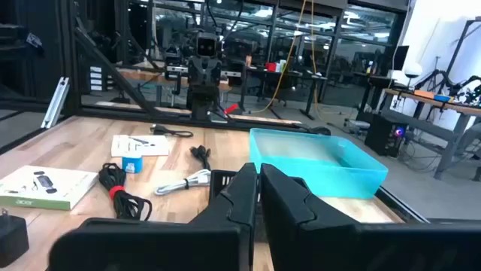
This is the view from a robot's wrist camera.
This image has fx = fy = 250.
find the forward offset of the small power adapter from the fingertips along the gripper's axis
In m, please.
approx. 0.106 m
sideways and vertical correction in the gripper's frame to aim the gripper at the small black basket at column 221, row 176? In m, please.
0.041 m to the left; 0.146 m down
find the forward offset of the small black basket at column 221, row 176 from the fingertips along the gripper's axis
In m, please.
approx. 0.253 m
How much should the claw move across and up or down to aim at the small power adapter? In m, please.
0.247 m to the left; 0.135 m down
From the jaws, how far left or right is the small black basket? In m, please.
0.041 m to the left
